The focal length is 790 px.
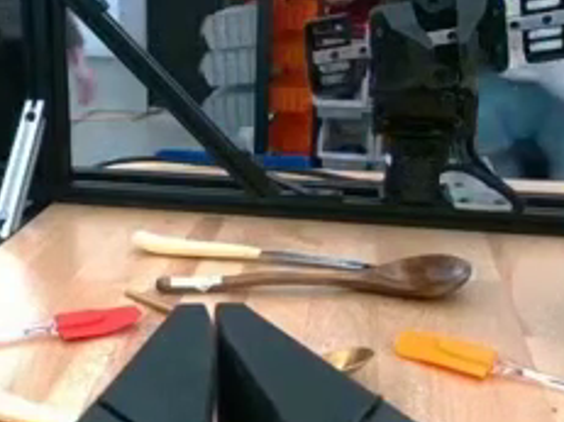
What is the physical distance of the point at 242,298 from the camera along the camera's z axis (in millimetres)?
596

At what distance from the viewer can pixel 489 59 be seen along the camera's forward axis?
0.582 meters

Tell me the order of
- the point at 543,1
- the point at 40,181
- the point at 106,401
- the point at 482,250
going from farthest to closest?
the point at 40,181 > the point at 482,250 > the point at 543,1 > the point at 106,401

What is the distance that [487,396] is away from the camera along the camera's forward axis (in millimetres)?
485

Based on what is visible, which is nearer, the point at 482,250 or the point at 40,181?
the point at 482,250

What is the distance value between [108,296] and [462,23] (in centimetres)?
31.7

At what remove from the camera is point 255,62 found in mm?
2915

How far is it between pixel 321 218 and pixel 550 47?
0.261 meters

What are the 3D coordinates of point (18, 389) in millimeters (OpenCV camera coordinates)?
(-158, 107, 453)

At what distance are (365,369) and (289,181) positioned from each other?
0.358m

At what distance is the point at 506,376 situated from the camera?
0.508m

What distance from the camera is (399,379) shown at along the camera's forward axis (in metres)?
0.496

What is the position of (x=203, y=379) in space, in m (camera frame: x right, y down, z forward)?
(-0.008, 0.017, 0.080)

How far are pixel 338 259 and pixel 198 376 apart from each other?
1.942 feet

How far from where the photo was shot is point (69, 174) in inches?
31.35

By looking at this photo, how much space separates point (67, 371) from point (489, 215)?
1.419 feet

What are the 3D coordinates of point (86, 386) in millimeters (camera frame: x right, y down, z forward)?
(-118, 106, 462)

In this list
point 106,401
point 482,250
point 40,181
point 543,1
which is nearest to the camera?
point 106,401

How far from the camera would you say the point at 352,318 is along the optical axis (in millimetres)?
573

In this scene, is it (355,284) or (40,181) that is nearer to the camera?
(355,284)

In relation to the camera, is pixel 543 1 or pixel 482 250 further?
pixel 482 250

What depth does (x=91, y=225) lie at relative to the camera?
73.4 cm

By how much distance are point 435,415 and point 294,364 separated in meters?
0.395
